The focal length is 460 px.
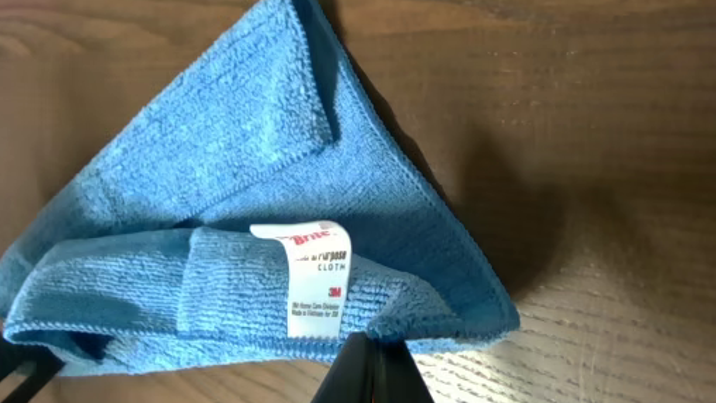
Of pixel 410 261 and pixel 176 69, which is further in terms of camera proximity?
pixel 176 69

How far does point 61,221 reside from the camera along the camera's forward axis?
0.255m

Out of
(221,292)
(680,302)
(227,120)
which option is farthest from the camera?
(227,120)

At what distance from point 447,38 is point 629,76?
6.0 centimetres

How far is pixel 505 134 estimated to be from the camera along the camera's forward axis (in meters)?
0.149

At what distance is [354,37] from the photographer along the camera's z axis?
0.598 feet

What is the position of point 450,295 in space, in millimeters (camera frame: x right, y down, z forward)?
(32, 32, 155)

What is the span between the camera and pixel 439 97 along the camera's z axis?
162 millimetres

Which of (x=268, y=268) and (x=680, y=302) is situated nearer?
(x=680, y=302)

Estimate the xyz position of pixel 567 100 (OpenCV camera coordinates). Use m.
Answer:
(0.065, -0.031, 0.139)

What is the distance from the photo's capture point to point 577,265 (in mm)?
137

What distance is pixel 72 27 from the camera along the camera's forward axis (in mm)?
304

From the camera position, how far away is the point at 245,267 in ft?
0.558

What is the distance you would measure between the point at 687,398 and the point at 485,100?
0.342 ft

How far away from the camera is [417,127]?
0.167m

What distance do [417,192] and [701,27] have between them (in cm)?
9.4

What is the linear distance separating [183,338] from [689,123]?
0.187 metres

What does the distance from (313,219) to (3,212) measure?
307mm

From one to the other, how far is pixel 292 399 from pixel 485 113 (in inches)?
5.61

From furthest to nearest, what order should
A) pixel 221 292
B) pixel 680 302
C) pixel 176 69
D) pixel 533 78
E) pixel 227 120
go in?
pixel 176 69, pixel 227 120, pixel 221 292, pixel 533 78, pixel 680 302

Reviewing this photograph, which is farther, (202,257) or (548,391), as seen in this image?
(202,257)

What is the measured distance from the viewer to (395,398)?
0.065 m

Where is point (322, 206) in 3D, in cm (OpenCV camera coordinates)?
(-1.4, 0.2, 18.1)
